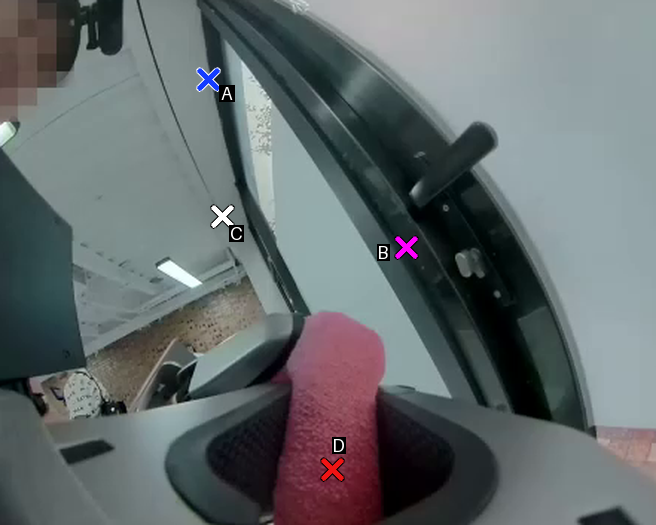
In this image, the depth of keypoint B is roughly 29 cm.
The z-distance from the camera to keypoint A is 120 cm.
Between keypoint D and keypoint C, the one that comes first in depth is keypoint D.
